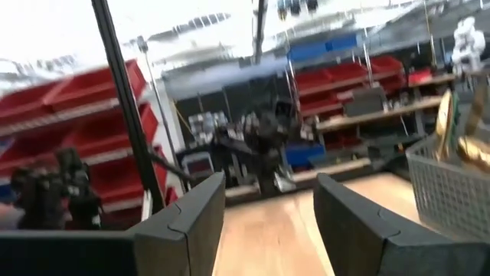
* **delta to the basket at (x=452, y=188) (gripper frame) (centimeters):** right: 29.7, down: 14.1, forward: 22.2
